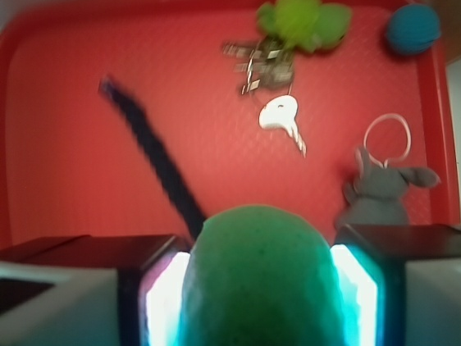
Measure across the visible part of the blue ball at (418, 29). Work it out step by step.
Real span: about 3.9 cm
Endpoints: (386, 29), (439, 29)
Apparent span = 439 - 386 = 53 px
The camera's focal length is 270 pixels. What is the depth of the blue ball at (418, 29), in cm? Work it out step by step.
Distance = focal length * real span / apparent span = 270 * 3.9 / 53 = 19.9 cm
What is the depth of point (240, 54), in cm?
23.5
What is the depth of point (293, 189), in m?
0.232
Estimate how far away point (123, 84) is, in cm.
24.0
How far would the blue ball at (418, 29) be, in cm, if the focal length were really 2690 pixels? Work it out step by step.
Distance = focal length * real span / apparent span = 2690 * 3.9 / 53 = 197.9 cm
